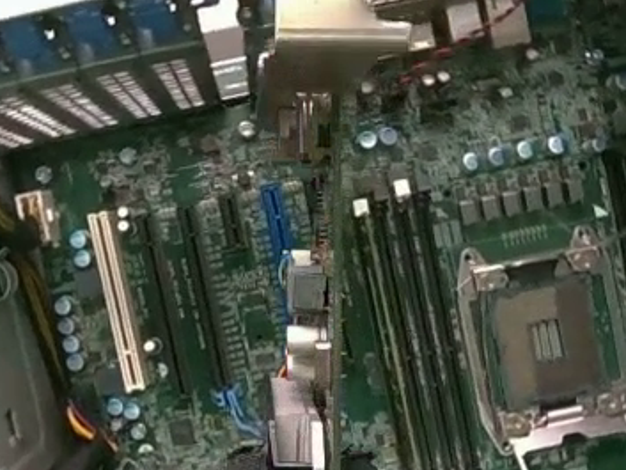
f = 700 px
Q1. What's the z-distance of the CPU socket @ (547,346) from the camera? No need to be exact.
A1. Roughly 339 millimetres

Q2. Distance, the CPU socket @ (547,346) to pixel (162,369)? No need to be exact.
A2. Roughly 184 millimetres

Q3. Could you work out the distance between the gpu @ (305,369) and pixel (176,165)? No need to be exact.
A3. Roughly 201 millimetres

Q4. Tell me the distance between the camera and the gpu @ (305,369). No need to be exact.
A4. Roughly 149 millimetres

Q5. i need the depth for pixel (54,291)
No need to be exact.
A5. Roughly 324 millimetres

